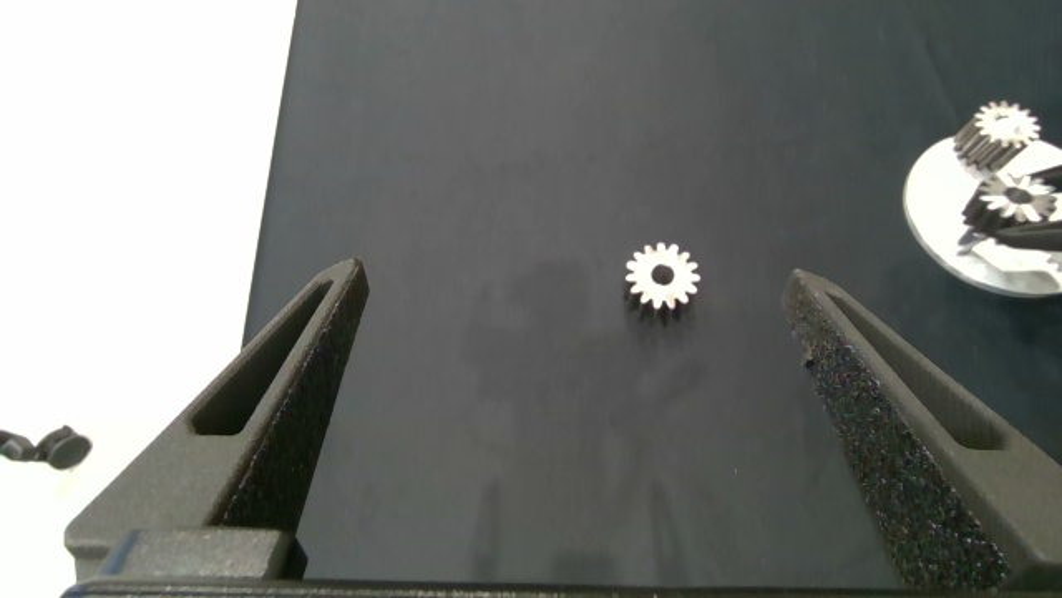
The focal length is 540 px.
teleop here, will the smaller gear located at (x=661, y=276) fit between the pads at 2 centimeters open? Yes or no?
no

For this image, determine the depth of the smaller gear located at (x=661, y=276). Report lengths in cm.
38.8 centimeters

